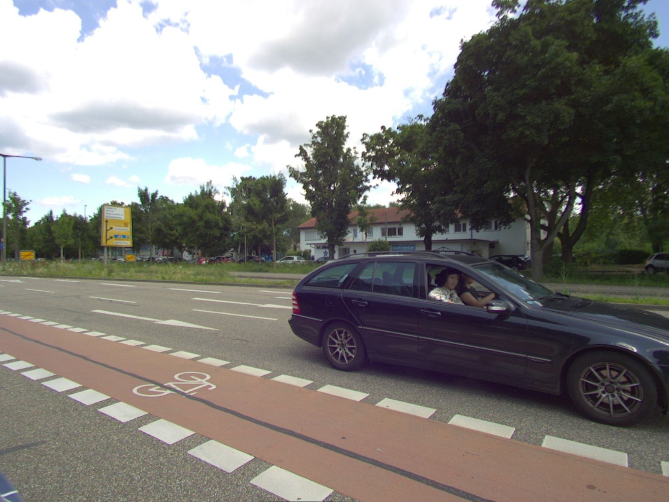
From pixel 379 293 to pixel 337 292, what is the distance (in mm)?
575

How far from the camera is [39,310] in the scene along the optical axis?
1105 cm

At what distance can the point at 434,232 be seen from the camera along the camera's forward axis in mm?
32271

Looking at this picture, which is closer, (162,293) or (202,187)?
(162,293)

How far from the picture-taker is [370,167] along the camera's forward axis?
37.0 metres

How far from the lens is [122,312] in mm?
10656

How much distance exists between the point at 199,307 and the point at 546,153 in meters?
18.8

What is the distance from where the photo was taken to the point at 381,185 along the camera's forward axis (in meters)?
38.5

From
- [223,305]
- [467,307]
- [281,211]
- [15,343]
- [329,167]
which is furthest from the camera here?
[329,167]

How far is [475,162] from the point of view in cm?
2138

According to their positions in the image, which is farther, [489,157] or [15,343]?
[489,157]

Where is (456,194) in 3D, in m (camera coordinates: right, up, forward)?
(8.98, 4.04, 31.49)

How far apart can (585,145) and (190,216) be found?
3135cm

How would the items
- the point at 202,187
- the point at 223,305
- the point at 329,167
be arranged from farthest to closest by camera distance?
1. the point at 202,187
2. the point at 329,167
3. the point at 223,305

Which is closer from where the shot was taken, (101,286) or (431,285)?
(431,285)

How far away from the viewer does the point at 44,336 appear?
7419 millimetres

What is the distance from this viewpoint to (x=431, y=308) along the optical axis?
459 centimetres

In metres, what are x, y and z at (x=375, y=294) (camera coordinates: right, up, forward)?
(0.47, -0.50, 4.91)

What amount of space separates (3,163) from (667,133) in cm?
4577

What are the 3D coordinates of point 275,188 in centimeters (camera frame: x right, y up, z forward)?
(-484, 495, 3381)

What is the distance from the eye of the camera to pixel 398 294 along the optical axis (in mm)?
4860

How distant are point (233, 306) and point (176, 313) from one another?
1780mm

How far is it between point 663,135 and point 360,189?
21.5m
